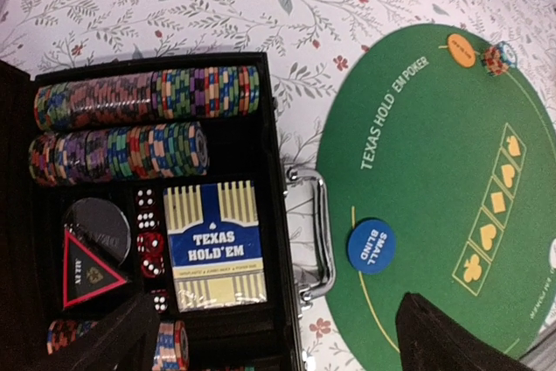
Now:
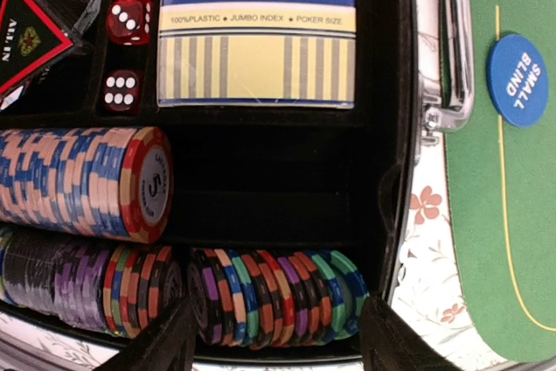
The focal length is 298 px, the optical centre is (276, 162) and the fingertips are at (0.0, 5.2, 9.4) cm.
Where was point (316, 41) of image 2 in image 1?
[246, 276]
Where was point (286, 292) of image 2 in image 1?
out of view
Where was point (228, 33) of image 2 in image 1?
[206, 278]
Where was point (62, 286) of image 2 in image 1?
out of view
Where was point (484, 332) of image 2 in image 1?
out of view
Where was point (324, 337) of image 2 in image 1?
out of view
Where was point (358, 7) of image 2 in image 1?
[263, 255]
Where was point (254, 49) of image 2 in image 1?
[219, 284]
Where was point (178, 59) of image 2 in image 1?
[186, 291]
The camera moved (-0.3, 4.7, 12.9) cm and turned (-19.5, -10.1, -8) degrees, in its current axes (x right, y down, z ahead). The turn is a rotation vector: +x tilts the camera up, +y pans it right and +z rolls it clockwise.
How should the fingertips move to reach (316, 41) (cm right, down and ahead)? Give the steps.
Same point in image 1: (246, 276)
Lens distortion: too large to triangulate
Estimated depth ≈ 8.9 cm
Right of the camera ≈ 1.3 cm
Down from the camera ≈ -3.8 cm
Offset = (right, down, depth) - fingertips = (1.3, -3.8, 8.9) - (0.0, 5.2, 9.4) = (1.3, -9.0, -0.5) cm
Between the fingers? no
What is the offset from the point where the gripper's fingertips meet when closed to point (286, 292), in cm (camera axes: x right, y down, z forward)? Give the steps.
Same point in image 1: out of view, so can't triangulate
Estimated depth ≈ 9.0 cm
Right of the camera ≈ 0.3 cm
Down from the camera ≈ 4.2 cm
Offset = (right, down, depth) - fingertips = (0.3, 4.2, 9.0) - (0.0, 5.2, 9.4) = (0.3, -1.0, -0.4) cm
Between the fingers? maybe
